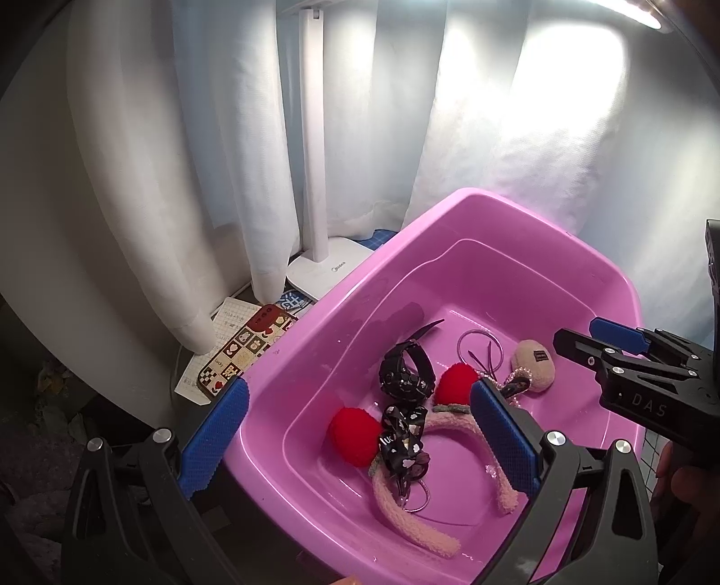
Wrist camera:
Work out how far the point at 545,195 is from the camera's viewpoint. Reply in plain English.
The point at 545,195 sits 23.9 cm from the camera.
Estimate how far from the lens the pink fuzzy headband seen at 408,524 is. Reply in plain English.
The z-distance from the camera to the pink fuzzy headband seen at 408,524 is 18.8 cm.
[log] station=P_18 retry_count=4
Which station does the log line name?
The log line names station P_18.
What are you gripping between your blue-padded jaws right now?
Nothing; the jaws are open.
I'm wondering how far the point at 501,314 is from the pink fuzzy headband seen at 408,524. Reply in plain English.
The 3D distance between the pink fuzzy headband seen at 408,524 and the point at 501,314 comes to 29.6 cm.
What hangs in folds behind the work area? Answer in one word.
Curtains
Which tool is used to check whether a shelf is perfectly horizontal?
A spirit level
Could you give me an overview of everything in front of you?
A pink plastic tub holds a few small accessories, including a black watch, a fuzzy pink headband with red pom-poms and a beige rounded item. To its left are a patterned phone case or phone and some paper, near the white stand of a lamp. Pale curtains hang behind, and gripper jaws with blue pads reach into the view.
